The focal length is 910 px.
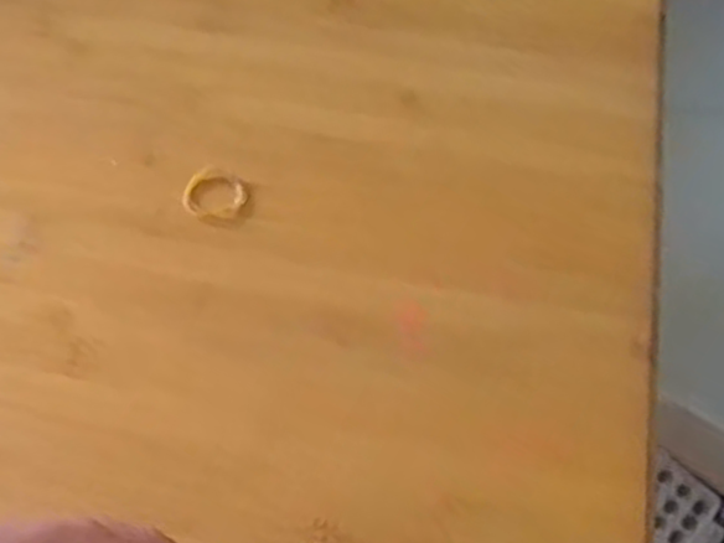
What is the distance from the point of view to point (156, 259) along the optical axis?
0.416m

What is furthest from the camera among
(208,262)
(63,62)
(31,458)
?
(63,62)

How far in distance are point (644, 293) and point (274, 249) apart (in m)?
0.168

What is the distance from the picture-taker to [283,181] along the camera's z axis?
1.446 ft

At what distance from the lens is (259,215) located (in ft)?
1.418

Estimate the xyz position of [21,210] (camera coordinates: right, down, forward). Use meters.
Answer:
(-0.164, -0.030, 0.427)

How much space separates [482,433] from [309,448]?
72 millimetres

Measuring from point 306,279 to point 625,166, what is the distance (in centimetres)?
16.8

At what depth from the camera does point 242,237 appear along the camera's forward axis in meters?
0.426

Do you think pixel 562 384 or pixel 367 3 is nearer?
pixel 562 384

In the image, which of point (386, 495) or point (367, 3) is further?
point (367, 3)

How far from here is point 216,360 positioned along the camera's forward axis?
392 millimetres

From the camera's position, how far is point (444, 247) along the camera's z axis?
1.399 feet

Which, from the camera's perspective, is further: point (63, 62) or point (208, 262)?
point (63, 62)

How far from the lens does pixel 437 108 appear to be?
1.528 ft

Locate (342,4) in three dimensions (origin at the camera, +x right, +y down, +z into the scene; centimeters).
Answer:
(-1.1, -14.4, 50.1)

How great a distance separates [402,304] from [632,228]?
0.117 meters

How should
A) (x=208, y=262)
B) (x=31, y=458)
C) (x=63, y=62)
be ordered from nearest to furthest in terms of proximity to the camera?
(x=31, y=458) < (x=208, y=262) < (x=63, y=62)

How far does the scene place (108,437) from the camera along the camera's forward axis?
0.373 meters

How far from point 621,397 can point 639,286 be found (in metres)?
0.058

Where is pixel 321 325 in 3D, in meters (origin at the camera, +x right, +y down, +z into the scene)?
(-0.018, 0.024, 0.404)

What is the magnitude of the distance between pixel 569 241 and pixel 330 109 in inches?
5.23

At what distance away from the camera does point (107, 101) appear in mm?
458
